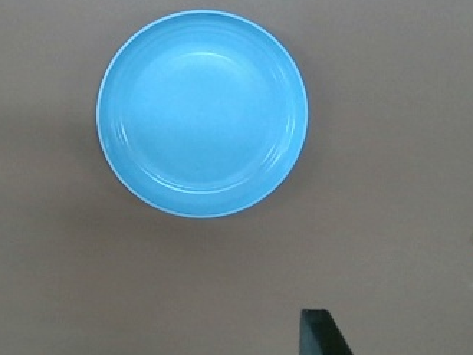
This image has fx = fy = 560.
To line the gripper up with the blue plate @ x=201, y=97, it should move 0.038 m right and 0.043 m up.
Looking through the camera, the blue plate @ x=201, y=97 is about 0.535 m away.
